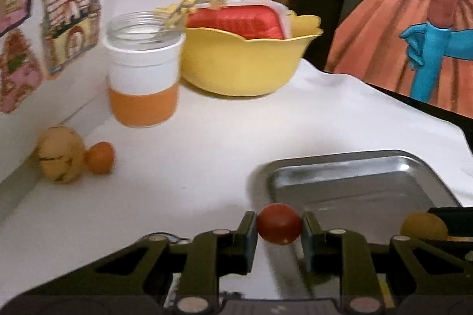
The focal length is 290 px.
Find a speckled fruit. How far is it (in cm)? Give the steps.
Location: (279, 224)
Edges: (279, 203), (279, 244)
Size in the image = 244 - 203 = 41 px
Actual size: about 2.3 cm
Depth = focal length * actual size / size in the image = 290 * 2.3 / 41 = 16.3 cm
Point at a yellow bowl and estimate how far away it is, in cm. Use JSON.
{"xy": [220, 62], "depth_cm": 31.6}
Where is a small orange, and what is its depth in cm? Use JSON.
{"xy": [100, 155], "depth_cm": 22.2}
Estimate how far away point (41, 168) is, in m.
0.189
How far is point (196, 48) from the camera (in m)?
0.306
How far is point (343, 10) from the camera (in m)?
0.650
